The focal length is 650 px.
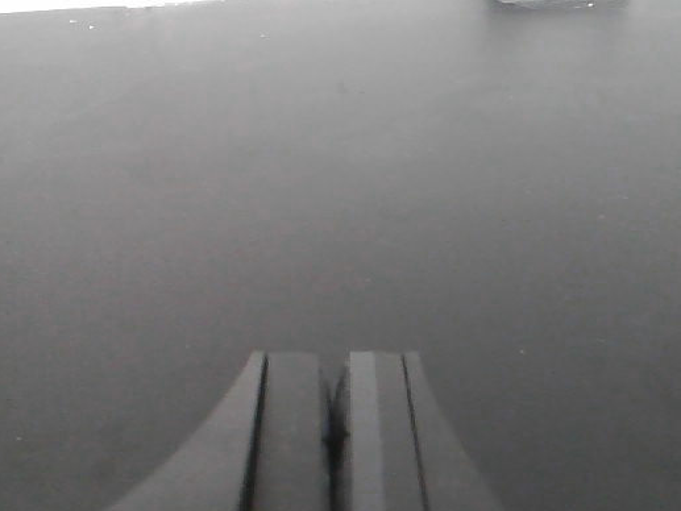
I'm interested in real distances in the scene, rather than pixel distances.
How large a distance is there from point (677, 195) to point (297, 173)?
0.244 meters

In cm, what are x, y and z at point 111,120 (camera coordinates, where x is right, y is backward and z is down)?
(-19.3, -54.7, -11.4)

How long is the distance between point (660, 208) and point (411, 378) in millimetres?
341

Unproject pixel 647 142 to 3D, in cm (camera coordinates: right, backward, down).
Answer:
(21.5, -45.7, -7.9)

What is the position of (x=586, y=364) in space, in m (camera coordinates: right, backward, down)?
(0.111, -0.297, 0.049)

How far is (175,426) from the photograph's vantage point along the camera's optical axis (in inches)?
10.97

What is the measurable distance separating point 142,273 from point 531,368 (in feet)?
0.707

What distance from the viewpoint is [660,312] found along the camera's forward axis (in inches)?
12.72

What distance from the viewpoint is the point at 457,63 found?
0.604m

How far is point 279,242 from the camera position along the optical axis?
386mm

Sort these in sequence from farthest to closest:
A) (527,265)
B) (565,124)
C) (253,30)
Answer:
(253,30) → (565,124) → (527,265)

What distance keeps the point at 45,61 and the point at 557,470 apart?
2.118 feet

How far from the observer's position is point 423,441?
0.093m

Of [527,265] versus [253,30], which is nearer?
[527,265]

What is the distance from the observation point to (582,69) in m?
0.573

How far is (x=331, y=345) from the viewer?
31.1 cm

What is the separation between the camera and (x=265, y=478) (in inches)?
3.48

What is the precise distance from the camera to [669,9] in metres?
0.701

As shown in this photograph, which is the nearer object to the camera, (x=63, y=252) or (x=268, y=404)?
(x=268, y=404)

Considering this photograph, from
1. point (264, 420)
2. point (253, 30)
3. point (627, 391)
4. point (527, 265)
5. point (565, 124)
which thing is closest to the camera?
point (264, 420)

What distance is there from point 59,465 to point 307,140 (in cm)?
30.0

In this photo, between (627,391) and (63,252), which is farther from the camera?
(63,252)

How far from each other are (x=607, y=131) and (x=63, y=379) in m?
0.393
